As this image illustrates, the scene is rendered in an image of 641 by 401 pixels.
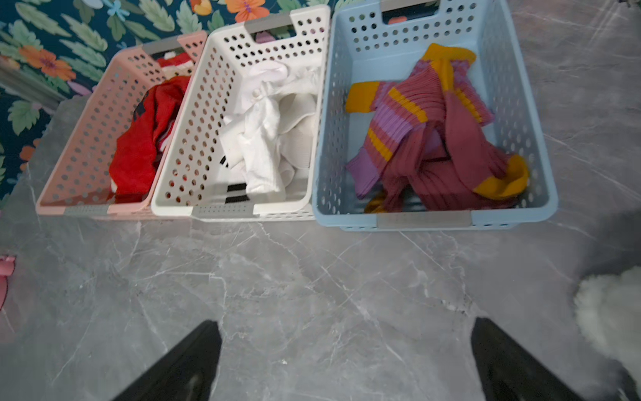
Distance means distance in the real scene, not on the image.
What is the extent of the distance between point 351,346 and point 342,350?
11 mm

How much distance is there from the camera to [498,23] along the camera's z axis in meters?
0.280

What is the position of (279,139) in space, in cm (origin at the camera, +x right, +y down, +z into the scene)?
(-5.3, -7.8, 34.6)

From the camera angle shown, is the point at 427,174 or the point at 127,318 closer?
the point at 427,174

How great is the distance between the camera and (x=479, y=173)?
0.260 meters

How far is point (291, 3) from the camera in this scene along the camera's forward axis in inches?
16.64

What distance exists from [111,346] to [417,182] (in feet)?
1.486

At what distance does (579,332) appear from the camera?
22.6cm

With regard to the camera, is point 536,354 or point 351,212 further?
point 351,212

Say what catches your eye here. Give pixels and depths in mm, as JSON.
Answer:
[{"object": "white basket", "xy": [198, 129], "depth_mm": 399}, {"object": "maroon socks", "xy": [437, 141], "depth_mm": 305}, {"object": "blue basket", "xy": [517, 101], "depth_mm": 247}, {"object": "white socks", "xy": [274, 133], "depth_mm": 322}]

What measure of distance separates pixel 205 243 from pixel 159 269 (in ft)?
0.257

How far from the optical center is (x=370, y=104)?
1.124 ft

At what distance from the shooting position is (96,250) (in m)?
0.460

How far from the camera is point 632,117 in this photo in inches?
10.37

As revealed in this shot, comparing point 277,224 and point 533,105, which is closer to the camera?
point 533,105

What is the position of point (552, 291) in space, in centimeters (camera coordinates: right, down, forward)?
(22.9, 8.3, 24.2)

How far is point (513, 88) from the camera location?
253 millimetres

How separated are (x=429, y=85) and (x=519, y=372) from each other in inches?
11.62
